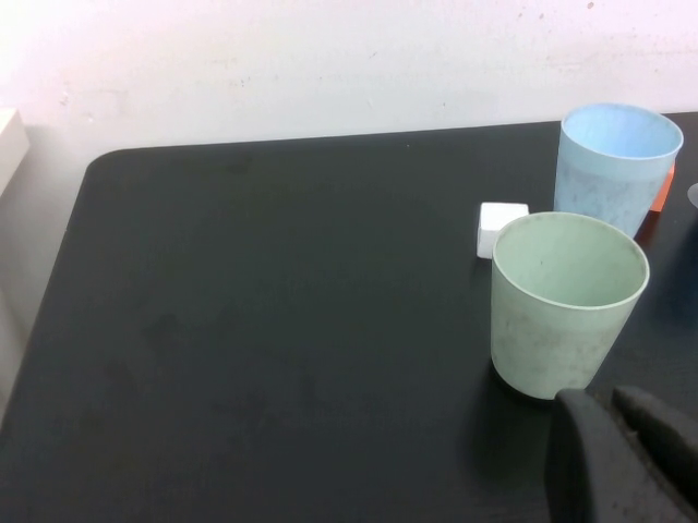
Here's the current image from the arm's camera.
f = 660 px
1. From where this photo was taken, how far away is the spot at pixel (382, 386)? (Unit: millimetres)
approx. 391 millimetres
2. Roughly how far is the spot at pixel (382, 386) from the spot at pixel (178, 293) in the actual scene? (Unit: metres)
approx. 0.163 metres
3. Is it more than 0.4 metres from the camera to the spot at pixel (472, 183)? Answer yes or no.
yes
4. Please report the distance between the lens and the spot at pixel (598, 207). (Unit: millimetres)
approx. 464 millimetres
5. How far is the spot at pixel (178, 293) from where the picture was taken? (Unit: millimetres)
approx. 461 millimetres
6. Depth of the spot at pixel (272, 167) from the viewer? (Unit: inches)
approx. 23.5 inches
